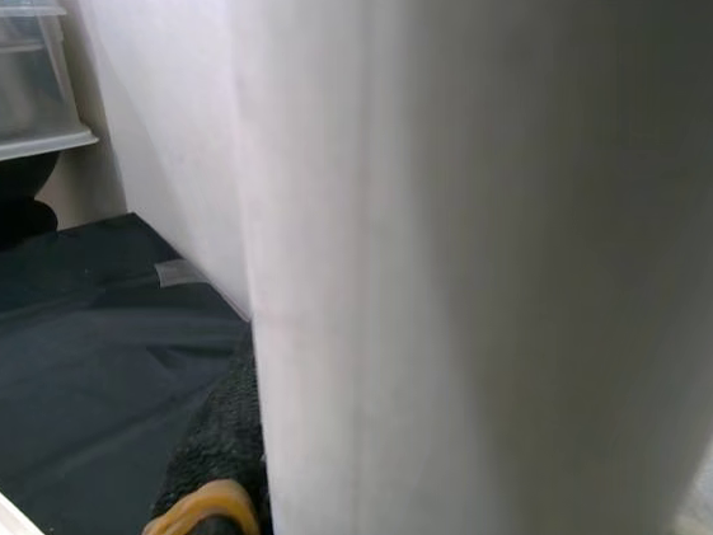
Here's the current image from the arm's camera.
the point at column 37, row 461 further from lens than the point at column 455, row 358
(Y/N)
Y
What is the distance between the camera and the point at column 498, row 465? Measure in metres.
about 0.052 m
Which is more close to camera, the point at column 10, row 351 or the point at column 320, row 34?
the point at column 320, row 34
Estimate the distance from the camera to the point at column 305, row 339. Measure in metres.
about 0.055 m
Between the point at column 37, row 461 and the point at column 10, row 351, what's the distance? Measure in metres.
about 0.121 m
